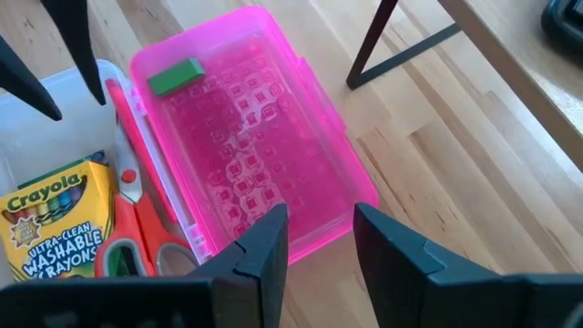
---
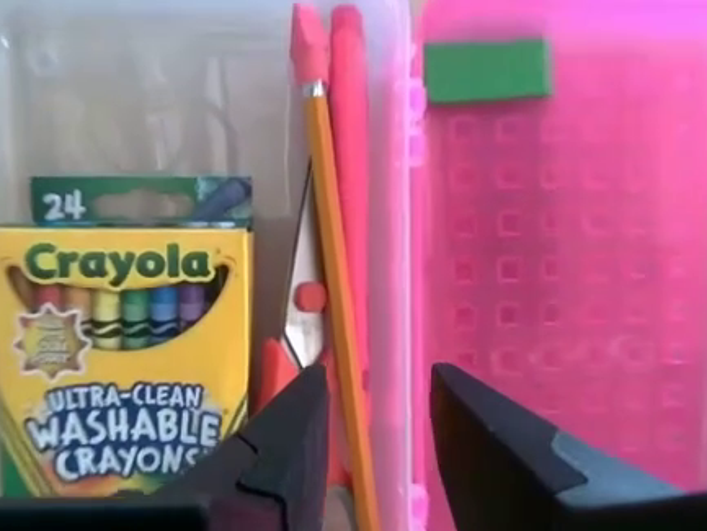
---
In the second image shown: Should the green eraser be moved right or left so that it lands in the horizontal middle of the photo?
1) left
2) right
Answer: 1)
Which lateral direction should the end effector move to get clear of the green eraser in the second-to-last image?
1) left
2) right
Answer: 2)
